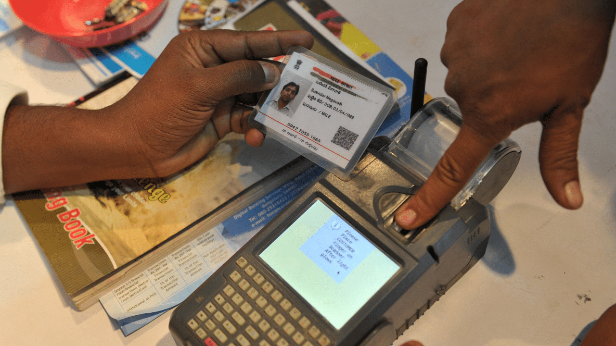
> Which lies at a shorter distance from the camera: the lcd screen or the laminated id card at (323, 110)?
lcd screen
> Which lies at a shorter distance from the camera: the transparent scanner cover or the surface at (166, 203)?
transparent scanner cover
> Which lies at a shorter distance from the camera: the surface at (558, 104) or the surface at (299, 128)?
surface at (558, 104)
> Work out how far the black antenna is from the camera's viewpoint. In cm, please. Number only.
40.4
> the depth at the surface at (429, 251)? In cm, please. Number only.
35.5
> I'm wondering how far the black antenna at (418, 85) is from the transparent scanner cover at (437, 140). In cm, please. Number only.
4.5
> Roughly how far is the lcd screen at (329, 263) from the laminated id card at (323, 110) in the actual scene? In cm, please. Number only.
12.2
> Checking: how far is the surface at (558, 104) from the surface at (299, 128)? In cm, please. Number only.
18.2
